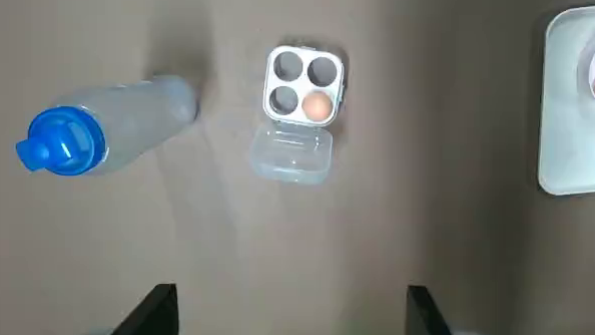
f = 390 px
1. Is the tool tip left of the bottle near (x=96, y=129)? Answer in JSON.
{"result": false}
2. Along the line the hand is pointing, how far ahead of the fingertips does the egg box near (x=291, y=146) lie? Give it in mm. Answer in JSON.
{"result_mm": 378}
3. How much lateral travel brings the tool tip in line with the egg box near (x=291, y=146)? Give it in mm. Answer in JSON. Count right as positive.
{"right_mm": -30}
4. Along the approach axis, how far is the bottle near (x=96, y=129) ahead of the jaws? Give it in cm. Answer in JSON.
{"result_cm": 20.6}
